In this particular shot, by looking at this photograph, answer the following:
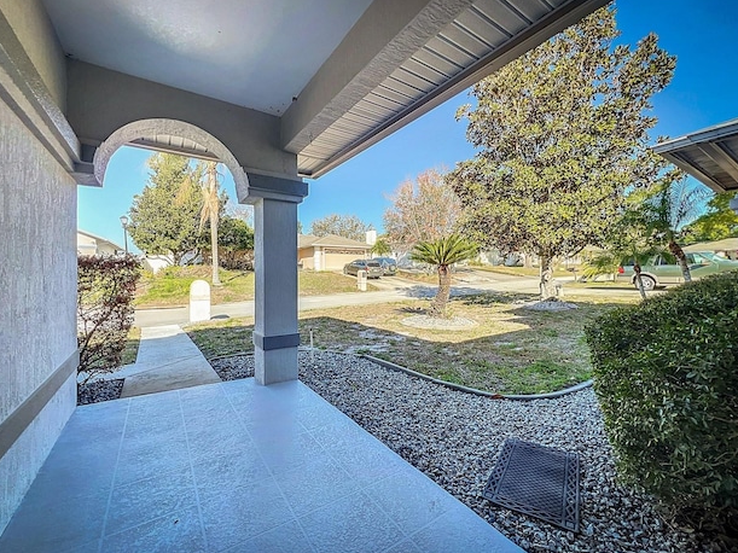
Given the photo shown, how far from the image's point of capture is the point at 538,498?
6.74 feet

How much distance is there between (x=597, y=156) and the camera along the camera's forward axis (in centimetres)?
1041

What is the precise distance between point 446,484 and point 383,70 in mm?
2879

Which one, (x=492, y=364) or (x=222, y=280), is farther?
(x=222, y=280)

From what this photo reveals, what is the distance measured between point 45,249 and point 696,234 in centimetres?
998

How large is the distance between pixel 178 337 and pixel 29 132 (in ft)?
18.9

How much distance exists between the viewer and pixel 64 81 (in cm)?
276

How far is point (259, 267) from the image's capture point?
4021mm

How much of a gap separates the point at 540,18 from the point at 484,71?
494 millimetres

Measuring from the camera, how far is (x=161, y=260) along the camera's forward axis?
673 inches

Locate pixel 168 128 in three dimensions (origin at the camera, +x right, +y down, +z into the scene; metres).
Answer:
(-2.06, -1.52, 3.39)

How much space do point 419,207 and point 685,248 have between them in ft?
39.3

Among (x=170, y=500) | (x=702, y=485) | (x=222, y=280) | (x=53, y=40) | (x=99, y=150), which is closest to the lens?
(x=702, y=485)

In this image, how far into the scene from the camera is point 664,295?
2.23 metres

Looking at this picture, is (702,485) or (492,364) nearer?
(702,485)

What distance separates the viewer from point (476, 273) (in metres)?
20.7

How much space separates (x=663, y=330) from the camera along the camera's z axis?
1591 millimetres

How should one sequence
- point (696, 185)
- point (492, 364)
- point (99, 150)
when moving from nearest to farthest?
point (99, 150), point (492, 364), point (696, 185)

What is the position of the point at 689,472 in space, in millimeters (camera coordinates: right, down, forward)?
(1350, 827, 1396)

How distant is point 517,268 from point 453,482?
20.1 meters

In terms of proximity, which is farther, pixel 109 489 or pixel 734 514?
pixel 109 489

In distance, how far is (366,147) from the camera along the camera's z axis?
4.00 m

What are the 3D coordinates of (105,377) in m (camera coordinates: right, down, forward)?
(-3.52, 1.34, 4.42)
